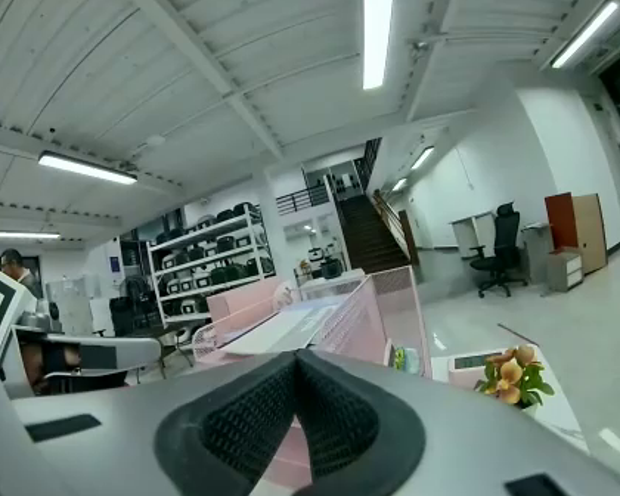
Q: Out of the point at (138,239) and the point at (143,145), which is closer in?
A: point at (143,145)
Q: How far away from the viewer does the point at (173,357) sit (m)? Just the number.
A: 3.1
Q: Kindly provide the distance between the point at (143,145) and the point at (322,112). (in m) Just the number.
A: 2.2
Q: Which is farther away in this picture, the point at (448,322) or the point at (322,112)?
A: point at (322,112)
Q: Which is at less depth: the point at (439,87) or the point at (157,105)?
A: point at (157,105)
